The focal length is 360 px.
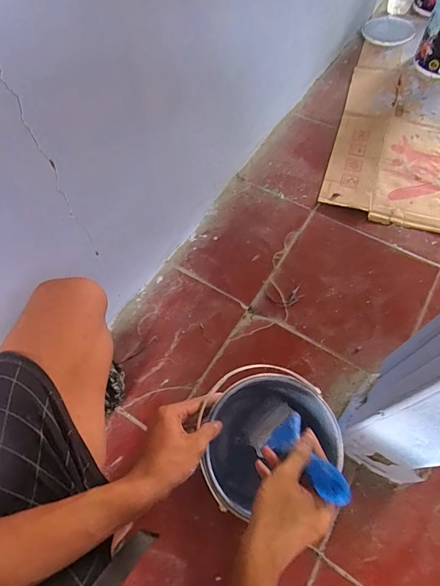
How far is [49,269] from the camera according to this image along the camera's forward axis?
0.51 metres

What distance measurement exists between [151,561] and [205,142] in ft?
2.62

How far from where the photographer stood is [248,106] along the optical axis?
84.6cm

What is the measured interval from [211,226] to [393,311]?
0.47 m

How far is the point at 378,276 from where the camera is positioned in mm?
832

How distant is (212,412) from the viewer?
477 millimetres

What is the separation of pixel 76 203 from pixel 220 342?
38.7cm

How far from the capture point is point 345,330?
2.500ft

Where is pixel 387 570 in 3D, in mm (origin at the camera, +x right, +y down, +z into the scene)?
(263, 434, 562)

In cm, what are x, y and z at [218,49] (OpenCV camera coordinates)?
(-0.3, -45.1, 66.5)

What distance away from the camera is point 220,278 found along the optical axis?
83.0 cm

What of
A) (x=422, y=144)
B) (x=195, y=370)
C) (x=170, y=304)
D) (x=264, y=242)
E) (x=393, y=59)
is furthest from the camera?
(x=393, y=59)

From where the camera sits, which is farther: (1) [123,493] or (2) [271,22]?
(2) [271,22]

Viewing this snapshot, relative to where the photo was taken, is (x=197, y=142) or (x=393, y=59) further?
(x=393, y=59)

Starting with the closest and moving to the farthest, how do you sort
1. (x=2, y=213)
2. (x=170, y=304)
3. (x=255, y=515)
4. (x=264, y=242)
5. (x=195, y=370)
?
(x=255, y=515) < (x=2, y=213) < (x=195, y=370) < (x=170, y=304) < (x=264, y=242)

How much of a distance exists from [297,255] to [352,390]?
0.33 meters

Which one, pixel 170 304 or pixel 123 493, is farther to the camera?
pixel 170 304

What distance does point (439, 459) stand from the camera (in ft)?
1.44

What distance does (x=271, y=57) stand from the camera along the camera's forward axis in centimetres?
83.2

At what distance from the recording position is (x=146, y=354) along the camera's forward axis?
745mm

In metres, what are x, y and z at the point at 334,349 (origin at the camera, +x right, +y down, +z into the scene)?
(0.237, 0.117, 0.741)

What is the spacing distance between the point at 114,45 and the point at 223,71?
31.3 centimetres

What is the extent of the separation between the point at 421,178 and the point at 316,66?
0.51 metres
